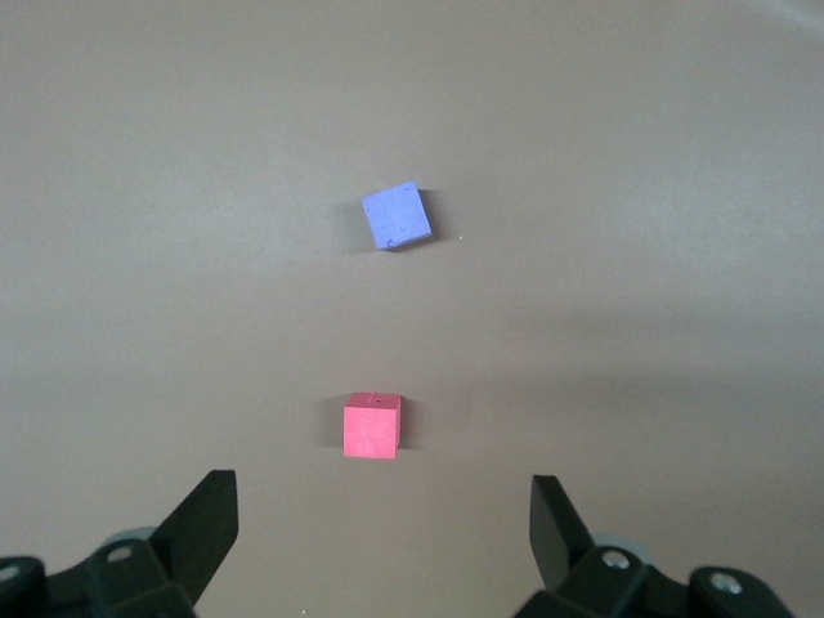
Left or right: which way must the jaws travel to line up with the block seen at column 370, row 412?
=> Left
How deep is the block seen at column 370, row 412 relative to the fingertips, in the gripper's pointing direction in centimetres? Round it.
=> 39 cm
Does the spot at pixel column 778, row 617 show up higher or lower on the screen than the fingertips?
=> Lower
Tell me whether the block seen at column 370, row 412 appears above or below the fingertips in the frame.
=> Above
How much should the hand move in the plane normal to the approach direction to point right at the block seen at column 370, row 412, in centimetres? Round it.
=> Left: 4 cm, down: 8 cm
